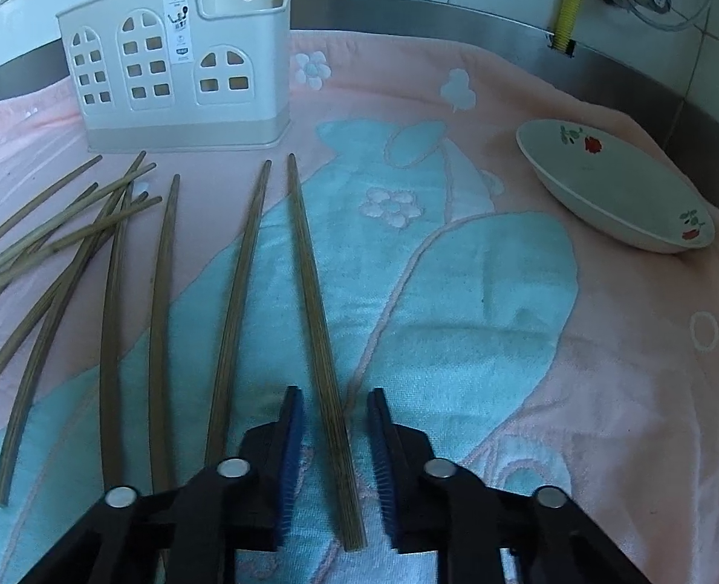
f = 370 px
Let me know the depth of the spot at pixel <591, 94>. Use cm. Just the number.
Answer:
30.0
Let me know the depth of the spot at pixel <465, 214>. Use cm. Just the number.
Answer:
21.6
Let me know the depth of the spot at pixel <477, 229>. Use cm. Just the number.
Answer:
20.6
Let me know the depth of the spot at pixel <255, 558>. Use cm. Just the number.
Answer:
8.9
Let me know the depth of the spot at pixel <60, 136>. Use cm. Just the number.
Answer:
28.7
